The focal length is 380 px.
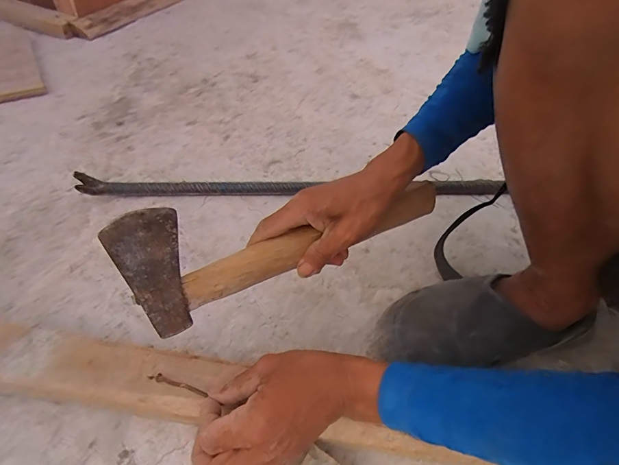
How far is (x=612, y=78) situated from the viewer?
169 millimetres

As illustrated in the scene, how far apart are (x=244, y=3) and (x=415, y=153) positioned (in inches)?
41.64

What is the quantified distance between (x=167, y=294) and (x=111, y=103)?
1.939ft

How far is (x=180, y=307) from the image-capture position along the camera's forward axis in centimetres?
34.2

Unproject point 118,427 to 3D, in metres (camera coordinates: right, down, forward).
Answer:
(-0.186, 0.189, 0.373)

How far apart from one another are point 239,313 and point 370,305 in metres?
0.16

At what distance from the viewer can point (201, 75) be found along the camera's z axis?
0.85 metres

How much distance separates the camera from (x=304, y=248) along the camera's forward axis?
38.2 centimetres

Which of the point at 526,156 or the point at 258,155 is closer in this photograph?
the point at 526,156

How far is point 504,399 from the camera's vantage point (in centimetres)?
26.3

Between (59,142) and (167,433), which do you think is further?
(59,142)

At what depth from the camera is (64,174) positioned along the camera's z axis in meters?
0.61

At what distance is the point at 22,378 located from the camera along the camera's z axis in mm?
358

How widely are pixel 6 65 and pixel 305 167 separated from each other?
67.8 cm

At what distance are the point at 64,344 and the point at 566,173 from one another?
44.9 centimetres

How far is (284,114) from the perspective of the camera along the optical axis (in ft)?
2.54

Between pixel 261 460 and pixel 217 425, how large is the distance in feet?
0.14

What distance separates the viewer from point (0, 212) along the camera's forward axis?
1.805 ft

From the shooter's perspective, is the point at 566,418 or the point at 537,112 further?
the point at 566,418

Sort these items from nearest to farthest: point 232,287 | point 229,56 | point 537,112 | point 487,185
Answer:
point 537,112
point 232,287
point 487,185
point 229,56

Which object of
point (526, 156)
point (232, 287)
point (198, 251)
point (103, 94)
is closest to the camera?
point (526, 156)

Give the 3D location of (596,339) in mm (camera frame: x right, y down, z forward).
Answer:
(349, 130, 467)

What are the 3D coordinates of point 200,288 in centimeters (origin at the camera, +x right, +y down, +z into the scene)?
(-9.8, 5.1, 34.8)
